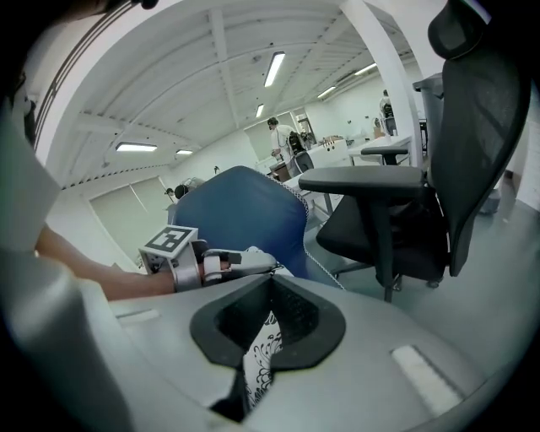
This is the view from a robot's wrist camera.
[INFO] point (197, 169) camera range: 203 inches.
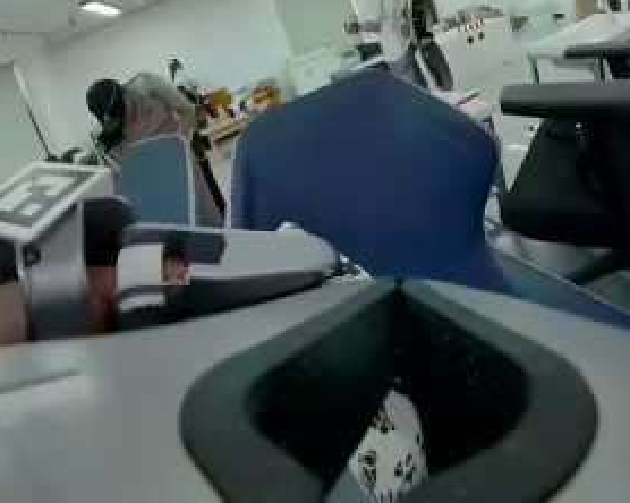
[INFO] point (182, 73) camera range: 199 inches.
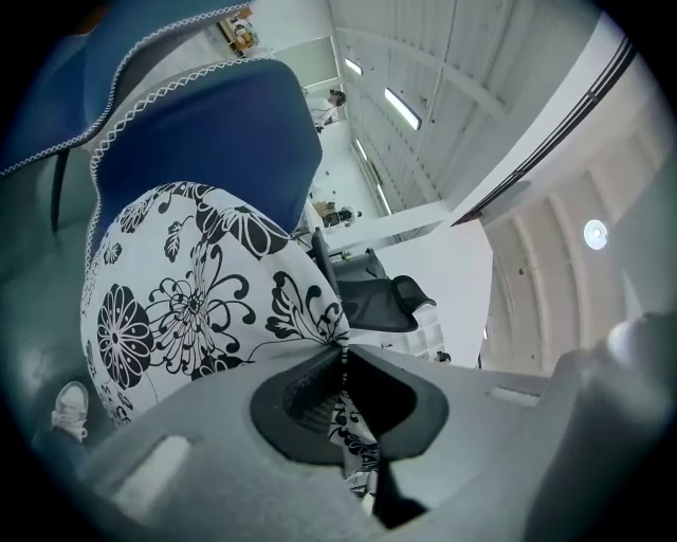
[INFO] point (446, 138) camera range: 65 inches.
